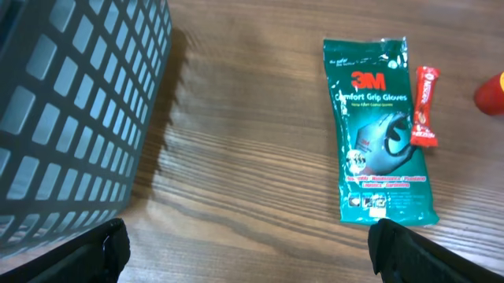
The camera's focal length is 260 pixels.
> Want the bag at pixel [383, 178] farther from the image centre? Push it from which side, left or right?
left
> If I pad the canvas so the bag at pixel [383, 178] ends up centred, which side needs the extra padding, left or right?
right
